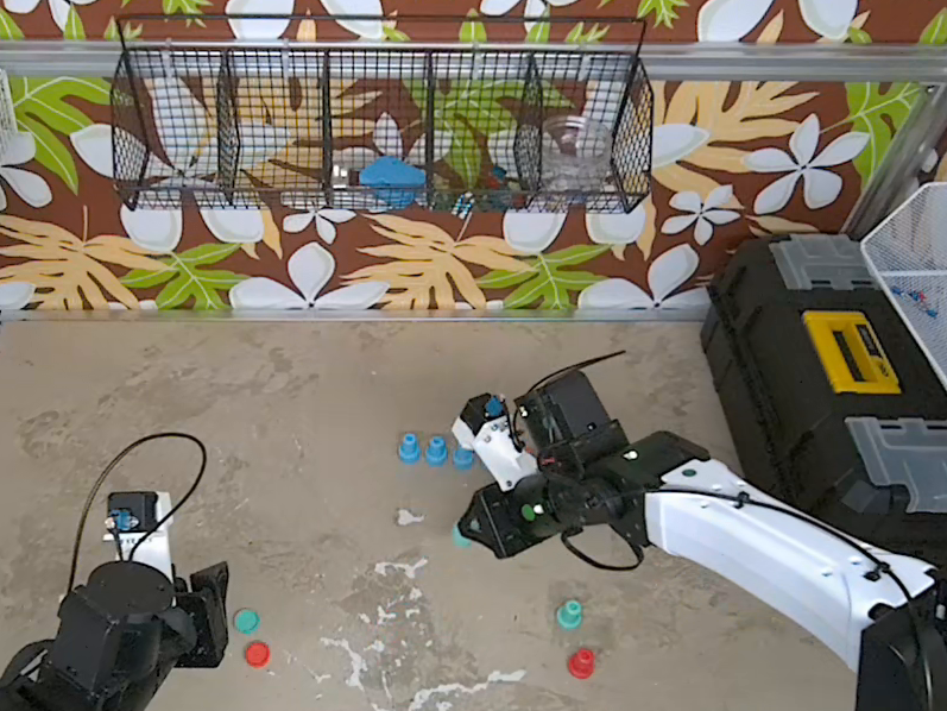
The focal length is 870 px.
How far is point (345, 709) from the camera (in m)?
0.889
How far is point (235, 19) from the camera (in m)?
0.929
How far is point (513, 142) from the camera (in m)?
1.017
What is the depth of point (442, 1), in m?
0.918
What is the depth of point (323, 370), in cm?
116.7
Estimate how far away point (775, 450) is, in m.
0.962
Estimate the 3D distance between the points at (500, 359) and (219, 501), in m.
0.429
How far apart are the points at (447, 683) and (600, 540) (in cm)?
25.2
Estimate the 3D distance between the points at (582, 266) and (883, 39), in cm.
42.6
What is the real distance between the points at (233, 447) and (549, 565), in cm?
41.0
